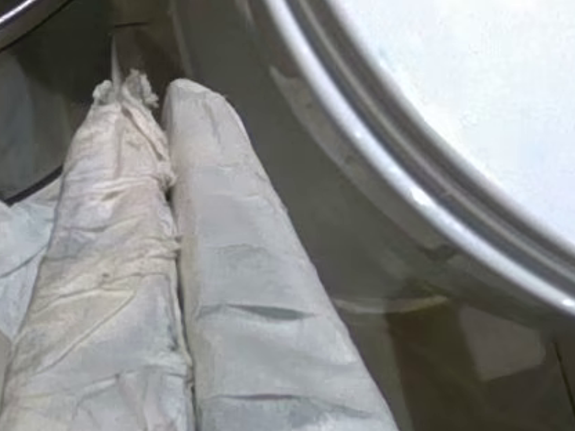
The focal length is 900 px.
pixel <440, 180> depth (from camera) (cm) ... 43.1
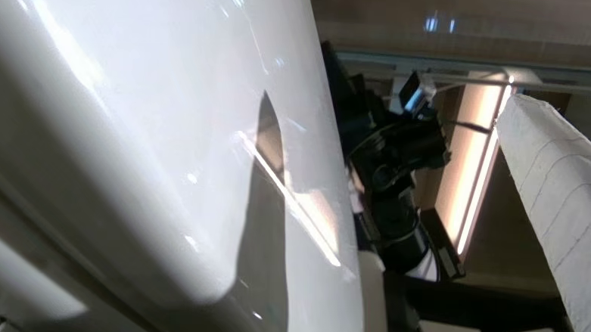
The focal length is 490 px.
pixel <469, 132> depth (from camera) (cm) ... 183.8
